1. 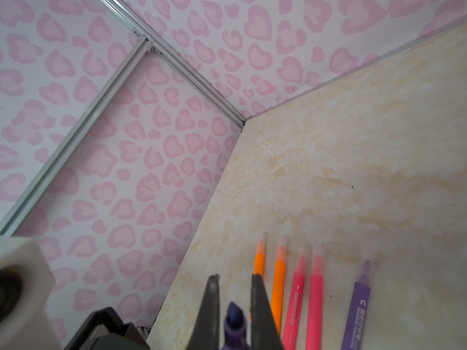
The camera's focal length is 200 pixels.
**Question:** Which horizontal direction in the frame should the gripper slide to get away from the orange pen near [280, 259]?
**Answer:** Left

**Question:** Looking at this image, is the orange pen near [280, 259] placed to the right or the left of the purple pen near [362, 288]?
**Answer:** Left

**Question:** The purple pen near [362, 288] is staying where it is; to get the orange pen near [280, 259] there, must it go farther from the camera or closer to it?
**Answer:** Closer

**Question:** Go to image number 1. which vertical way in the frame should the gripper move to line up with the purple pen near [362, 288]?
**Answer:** Down

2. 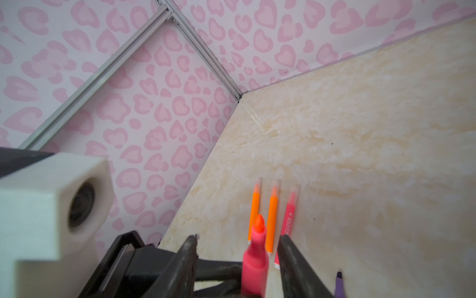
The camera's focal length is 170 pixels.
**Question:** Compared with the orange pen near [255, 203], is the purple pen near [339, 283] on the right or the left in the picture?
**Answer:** Right

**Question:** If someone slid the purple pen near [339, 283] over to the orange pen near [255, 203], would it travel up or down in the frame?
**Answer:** Up

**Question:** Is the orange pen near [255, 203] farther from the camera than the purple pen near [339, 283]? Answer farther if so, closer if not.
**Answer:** Farther

